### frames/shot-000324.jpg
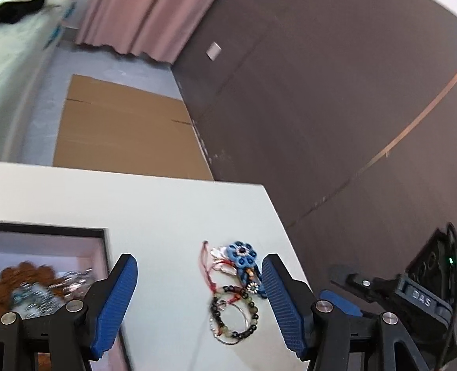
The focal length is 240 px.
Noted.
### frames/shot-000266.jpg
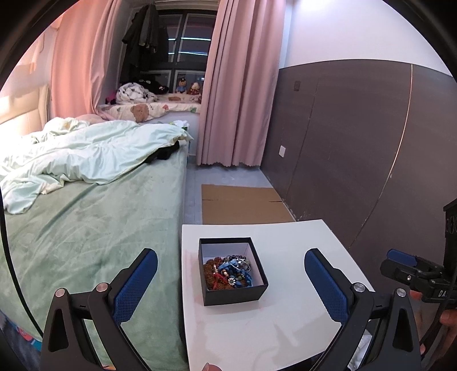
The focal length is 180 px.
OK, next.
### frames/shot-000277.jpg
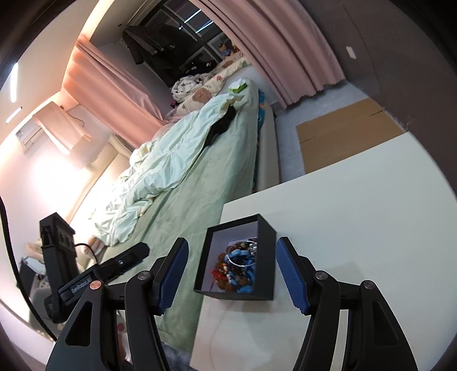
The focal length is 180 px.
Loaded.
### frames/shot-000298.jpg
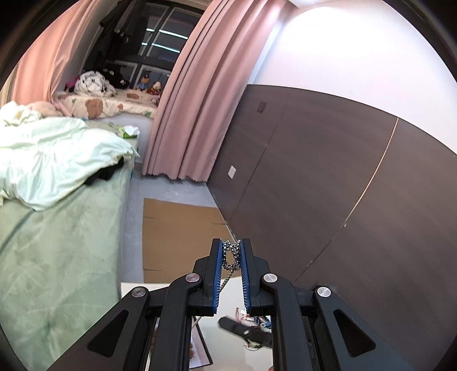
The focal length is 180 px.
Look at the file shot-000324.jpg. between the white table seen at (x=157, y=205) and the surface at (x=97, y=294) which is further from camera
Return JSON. {"result": "white table seen at (x=157, y=205)"}
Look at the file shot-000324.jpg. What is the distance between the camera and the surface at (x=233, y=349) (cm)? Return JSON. {"result_cm": 22.0}
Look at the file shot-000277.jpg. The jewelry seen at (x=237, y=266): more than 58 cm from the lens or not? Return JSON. {"result": false}
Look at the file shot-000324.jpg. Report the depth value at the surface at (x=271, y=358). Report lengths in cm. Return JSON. {"result_cm": 23.7}
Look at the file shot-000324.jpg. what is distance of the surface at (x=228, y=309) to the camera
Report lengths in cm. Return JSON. {"result_cm": 24.9}
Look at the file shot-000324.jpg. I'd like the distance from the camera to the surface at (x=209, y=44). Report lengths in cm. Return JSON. {"result_cm": 125.9}
